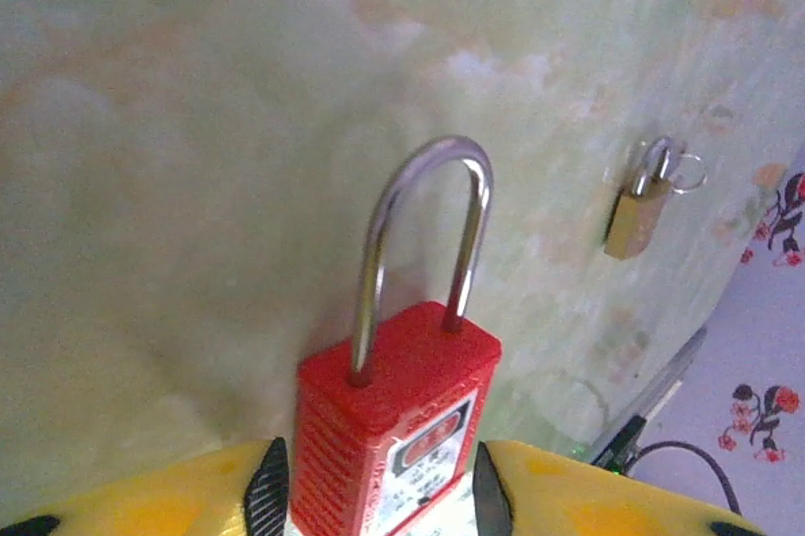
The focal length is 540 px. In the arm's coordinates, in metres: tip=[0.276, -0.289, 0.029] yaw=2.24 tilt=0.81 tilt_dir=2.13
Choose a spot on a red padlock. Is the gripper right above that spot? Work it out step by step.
Red padlock: pixel (395, 414)
Spot straight below the gripper: (380, 432)
Gap right in the image ≈ -0.001 m
Gap up in the image ≈ 0.007 m
Image right, in the arm's axes = (cos(yaw), sin(yaw)) = (cos(2.24), sin(2.24)) = (-0.620, 0.784)
Image up, in the arm's axes = (-sin(yaw), cos(yaw)) = (-0.784, -0.620)
Move = gap right × image right + gap up × image up = -0.001 × (-0.620, 0.784) + 0.007 × (-0.784, -0.620) = (-0.005, -0.005) m
Target = tip + move = (0.276, -0.289) + (-0.005, -0.005) = (0.271, -0.294) m
Distance to move = √((-0.005)² + (-0.005)²) = 0.007 m
Lined up (within 0.02 m)? 0.007 < 0.02, so yes
